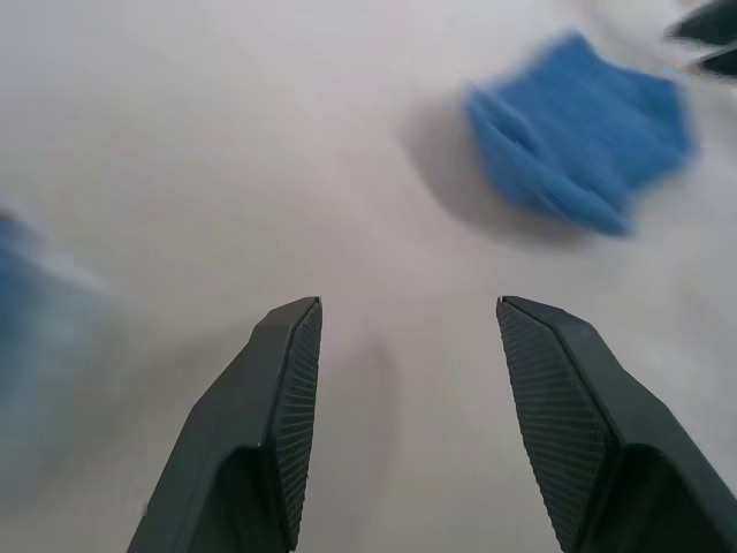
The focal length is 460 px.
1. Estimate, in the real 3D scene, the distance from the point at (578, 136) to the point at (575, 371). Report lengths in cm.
15.1
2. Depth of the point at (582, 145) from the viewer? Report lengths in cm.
18.3
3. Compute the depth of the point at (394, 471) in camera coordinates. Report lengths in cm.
9.9
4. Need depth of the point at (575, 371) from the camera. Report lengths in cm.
6.7
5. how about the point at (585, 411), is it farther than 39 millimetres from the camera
yes
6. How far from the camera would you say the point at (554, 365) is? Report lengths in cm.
7.3
